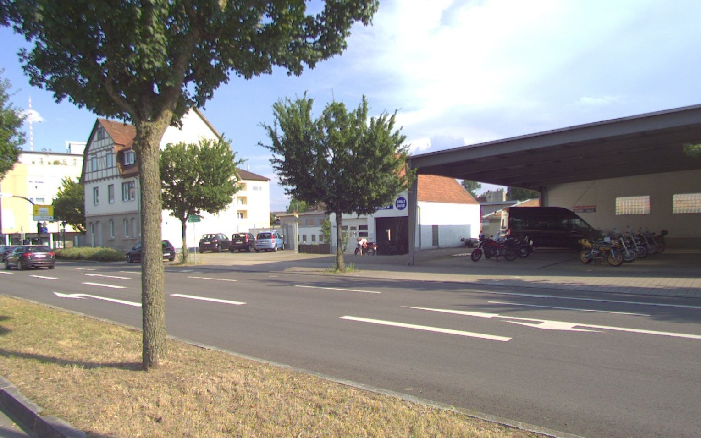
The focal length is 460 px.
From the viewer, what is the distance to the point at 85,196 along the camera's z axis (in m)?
50.4

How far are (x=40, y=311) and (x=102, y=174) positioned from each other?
34875mm

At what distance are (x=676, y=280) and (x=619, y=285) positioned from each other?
1.96 meters

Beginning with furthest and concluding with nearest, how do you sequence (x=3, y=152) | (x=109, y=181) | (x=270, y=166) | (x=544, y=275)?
(x=109, y=181) > (x=270, y=166) > (x=544, y=275) > (x=3, y=152)

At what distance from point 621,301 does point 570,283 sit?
3743mm

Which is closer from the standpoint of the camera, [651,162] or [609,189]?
[651,162]

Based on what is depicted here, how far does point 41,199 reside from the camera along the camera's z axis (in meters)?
65.2

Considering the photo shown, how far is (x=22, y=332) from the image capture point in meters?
6.50

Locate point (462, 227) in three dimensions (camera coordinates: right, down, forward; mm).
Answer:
(9139, 733, 38054)

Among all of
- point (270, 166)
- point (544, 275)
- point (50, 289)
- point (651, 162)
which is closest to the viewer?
point (50, 289)

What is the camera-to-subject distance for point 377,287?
13.7 meters

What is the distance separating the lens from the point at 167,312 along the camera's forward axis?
910 cm

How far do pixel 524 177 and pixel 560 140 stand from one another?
1280 cm

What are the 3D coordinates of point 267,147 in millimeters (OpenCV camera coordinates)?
(-3620, -2985, 19647)

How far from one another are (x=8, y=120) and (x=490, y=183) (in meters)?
24.2

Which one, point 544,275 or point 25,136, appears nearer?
point 25,136

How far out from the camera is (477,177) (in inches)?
1062

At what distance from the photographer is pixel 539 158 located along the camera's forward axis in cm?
2154

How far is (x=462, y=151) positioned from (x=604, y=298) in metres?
9.66

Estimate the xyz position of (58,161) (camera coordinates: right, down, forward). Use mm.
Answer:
(-45084, -8658, 68433)

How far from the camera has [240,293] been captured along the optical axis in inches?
498

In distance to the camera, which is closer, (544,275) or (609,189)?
(544,275)

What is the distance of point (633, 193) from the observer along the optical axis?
3289 cm
